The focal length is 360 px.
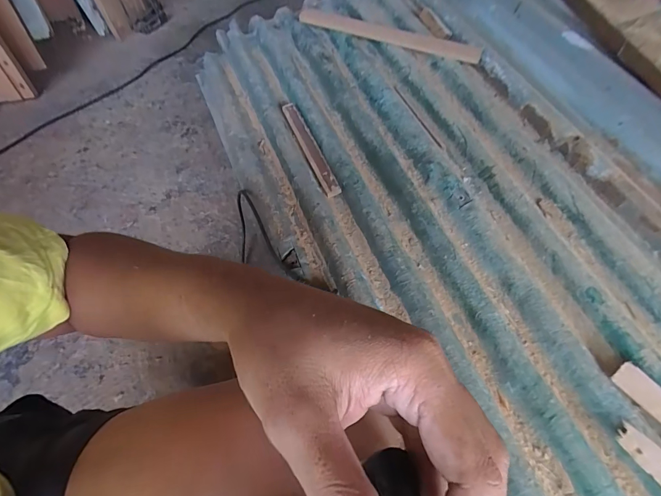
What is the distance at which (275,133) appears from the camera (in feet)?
2.587

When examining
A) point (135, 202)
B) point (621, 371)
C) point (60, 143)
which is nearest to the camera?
point (621, 371)

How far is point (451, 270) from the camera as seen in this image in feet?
1.992

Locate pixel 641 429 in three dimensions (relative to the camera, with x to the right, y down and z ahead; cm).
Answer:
(41.4, 24.1, 48.3)

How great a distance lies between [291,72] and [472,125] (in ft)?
1.413

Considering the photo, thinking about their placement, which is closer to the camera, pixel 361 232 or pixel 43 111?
pixel 361 232

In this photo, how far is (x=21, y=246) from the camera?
0.857ft

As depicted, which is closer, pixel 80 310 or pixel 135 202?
pixel 80 310

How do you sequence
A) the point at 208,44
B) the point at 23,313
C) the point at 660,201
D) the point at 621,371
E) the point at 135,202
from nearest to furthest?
the point at 23,313, the point at 621,371, the point at 660,201, the point at 135,202, the point at 208,44

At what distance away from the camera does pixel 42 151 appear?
1096 mm

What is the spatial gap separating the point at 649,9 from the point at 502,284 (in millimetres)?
662

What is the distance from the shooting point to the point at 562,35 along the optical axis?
0.811 metres

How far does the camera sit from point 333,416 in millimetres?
134

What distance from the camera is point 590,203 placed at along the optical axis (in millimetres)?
645

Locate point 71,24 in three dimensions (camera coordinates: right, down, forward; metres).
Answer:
(-1.116, -0.966, 1.539)

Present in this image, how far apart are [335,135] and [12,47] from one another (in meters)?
1.262

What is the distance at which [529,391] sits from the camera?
1.696ft

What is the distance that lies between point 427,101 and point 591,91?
333mm

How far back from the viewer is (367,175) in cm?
73.6

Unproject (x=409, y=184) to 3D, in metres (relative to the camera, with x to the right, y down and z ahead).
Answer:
(0.150, -0.120, 0.681)

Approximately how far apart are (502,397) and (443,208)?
33.1 centimetres

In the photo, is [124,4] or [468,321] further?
[124,4]

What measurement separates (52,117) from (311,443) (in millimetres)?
1520
